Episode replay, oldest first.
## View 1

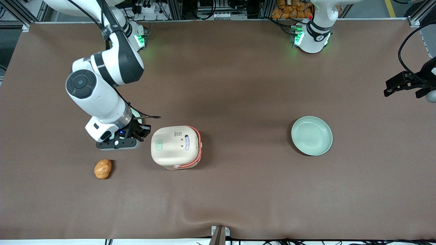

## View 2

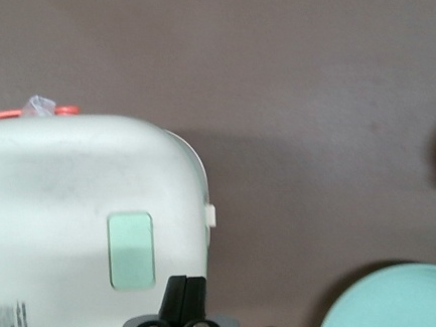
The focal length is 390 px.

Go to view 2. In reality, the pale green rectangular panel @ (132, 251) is 2.6 cm wide.
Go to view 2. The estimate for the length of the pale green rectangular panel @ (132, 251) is 4.4 cm.
